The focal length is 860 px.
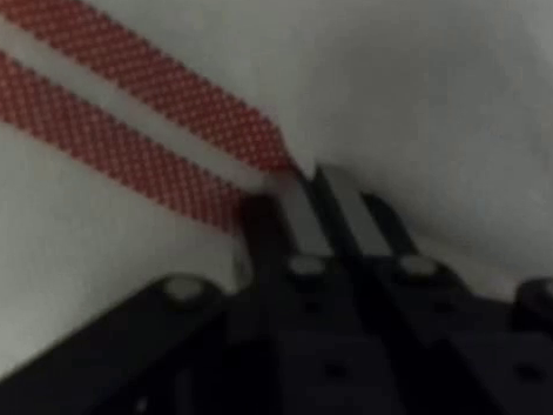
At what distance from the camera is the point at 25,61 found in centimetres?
15.9

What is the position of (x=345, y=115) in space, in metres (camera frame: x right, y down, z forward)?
(0.013, -0.017, 0.166)

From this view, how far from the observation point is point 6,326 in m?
0.18

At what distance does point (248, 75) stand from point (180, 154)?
0.80 inches

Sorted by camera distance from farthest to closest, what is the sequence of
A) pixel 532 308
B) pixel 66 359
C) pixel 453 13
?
pixel 453 13, pixel 532 308, pixel 66 359

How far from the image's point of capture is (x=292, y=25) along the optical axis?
0.523 ft

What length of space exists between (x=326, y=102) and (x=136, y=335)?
71 mm

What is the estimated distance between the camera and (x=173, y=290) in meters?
0.12

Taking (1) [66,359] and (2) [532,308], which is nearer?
(1) [66,359]

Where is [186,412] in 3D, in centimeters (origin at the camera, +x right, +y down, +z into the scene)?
(-1.3, 2.9, 12.4)

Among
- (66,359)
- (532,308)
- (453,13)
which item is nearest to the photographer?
(66,359)

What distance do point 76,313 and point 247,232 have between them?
0.141 feet

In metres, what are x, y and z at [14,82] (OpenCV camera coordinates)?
(-0.050, -0.024, 0.160)

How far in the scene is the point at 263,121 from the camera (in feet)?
0.55

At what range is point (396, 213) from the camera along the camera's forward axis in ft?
0.52

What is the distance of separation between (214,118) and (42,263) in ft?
0.15

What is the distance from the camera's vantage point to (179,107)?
16.4cm

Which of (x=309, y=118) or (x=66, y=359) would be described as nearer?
(x=66, y=359)

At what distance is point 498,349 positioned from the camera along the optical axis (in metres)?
0.11

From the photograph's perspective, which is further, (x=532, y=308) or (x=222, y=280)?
(x=222, y=280)

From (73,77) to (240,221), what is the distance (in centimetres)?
4.3

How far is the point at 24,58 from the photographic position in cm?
15.9
